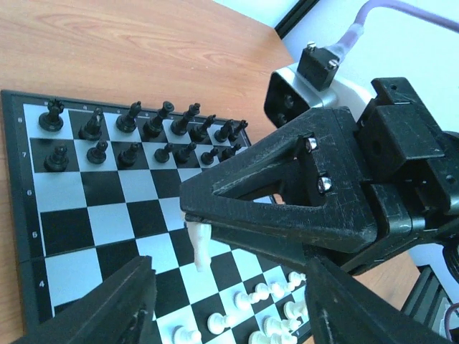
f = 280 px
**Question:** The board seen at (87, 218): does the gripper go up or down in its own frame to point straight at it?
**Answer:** Down

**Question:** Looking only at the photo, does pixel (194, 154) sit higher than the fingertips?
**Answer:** Yes

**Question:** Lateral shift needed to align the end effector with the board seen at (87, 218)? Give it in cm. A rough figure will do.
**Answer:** 11 centimeters to the left

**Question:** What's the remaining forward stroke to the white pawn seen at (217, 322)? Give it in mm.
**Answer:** Roughly 84 millimeters

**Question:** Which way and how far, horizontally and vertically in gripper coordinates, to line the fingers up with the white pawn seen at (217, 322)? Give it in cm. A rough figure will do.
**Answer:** 1 centimeter to the left; 14 centimeters down

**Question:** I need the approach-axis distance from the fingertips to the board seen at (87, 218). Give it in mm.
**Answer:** Roughly 107 millimeters

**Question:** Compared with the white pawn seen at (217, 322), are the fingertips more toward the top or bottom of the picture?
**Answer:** Top

